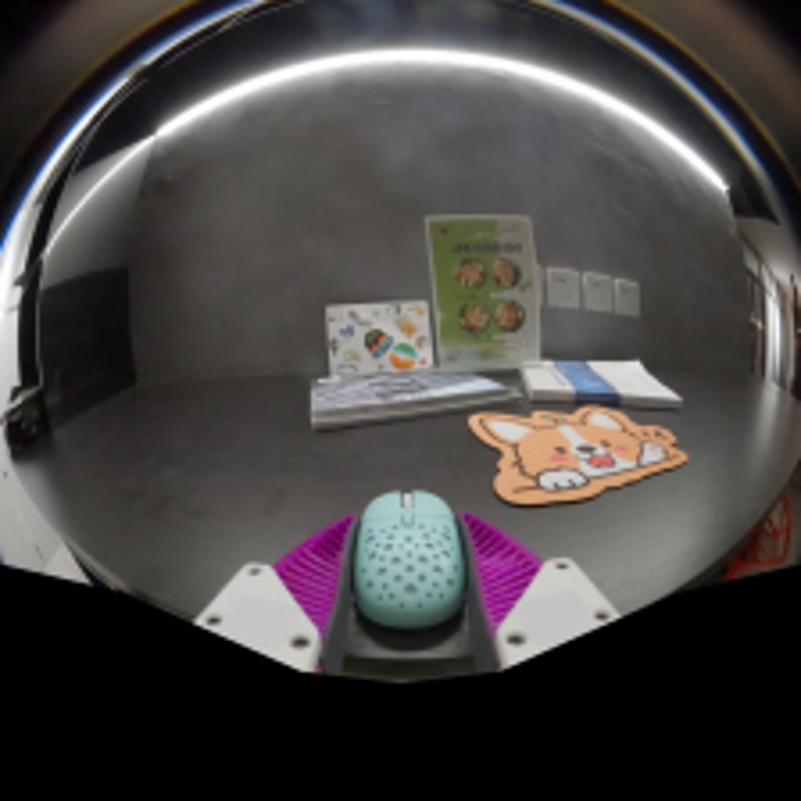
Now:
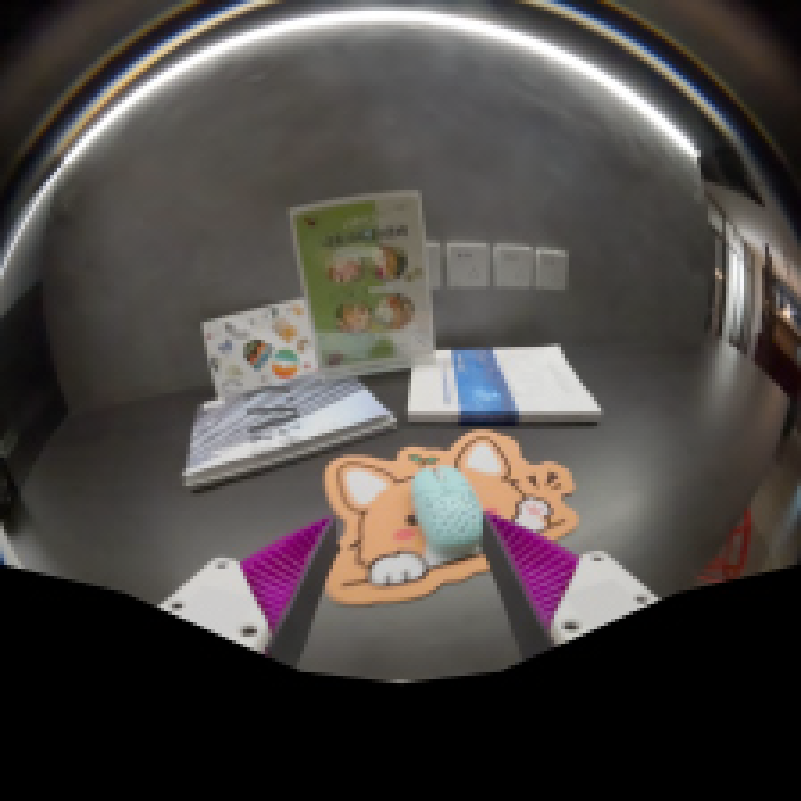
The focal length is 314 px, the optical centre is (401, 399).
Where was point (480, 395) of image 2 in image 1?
[587, 383]
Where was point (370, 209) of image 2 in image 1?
[491, 226]
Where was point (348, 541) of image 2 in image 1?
[508, 462]
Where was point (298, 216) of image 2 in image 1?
[432, 223]
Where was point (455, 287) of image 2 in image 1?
[554, 306]
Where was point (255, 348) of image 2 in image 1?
[376, 337]
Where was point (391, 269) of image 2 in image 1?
[508, 279]
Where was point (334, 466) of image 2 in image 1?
[475, 418]
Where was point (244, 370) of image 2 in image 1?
[363, 356]
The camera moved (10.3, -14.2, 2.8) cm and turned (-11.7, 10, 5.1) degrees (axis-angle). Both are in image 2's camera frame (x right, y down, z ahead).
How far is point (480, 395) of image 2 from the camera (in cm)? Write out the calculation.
In image 1: (587, 383)
Lens distortion: too large to triangulate
Depth by eye: about 46.1 cm
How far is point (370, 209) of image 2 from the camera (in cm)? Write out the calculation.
In image 1: (491, 226)
Lens distortion: too large to triangulate
Depth by eye: about 43.1 cm
